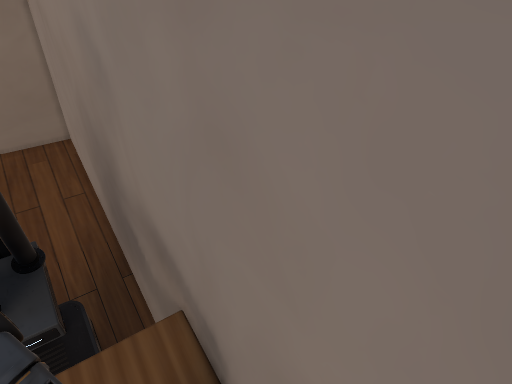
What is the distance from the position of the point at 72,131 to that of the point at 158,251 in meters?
1.727

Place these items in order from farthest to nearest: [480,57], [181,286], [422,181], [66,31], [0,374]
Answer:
[66,31]
[181,286]
[0,374]
[422,181]
[480,57]

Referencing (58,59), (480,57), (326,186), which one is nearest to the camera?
(480,57)

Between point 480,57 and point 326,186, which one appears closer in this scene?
point 480,57

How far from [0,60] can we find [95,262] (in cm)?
140.7

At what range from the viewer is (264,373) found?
558 millimetres

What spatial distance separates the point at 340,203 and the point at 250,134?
0.129 metres

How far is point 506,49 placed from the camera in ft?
0.479

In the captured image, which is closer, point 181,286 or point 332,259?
point 332,259

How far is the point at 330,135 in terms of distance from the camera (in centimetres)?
25.2

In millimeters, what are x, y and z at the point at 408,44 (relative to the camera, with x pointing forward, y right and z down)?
(181, 82, -80)

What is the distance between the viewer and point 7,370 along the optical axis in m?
0.524

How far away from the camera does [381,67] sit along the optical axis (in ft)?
0.652

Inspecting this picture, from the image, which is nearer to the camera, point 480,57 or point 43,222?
point 480,57

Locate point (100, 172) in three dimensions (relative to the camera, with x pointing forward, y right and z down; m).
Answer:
(1.669, -0.775, -0.097)

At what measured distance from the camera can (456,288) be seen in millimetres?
204

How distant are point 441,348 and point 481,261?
0.266 ft

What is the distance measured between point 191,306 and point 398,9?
83.9 cm

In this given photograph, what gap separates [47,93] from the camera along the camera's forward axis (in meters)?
2.379

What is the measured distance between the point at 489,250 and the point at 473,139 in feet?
0.201

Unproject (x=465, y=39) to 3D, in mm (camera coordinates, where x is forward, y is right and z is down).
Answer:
(158, 99, -72)

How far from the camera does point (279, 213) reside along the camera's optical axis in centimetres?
35.1

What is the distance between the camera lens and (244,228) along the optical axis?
1.434 feet
